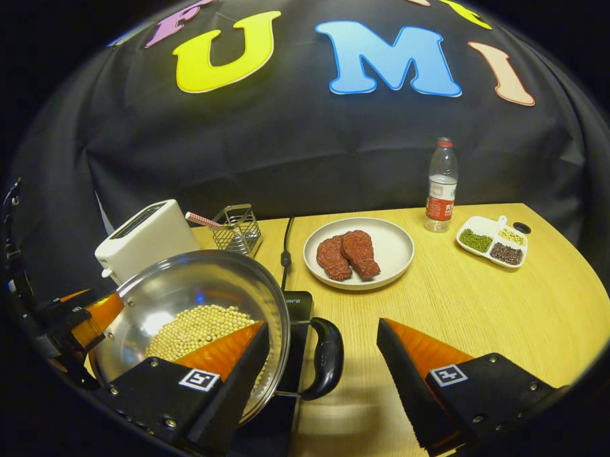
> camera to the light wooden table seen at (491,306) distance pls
That's 213 millimetres.
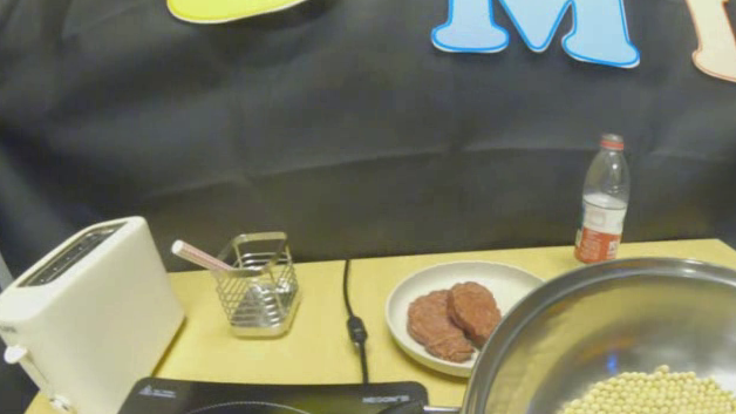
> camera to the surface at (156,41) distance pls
That's 476 millimetres.
